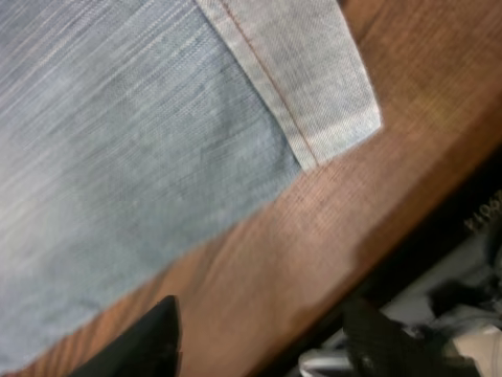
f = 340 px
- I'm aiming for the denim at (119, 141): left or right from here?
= left
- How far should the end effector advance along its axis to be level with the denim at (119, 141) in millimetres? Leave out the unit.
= 48
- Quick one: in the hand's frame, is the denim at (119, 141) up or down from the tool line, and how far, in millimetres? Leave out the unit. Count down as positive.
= -35
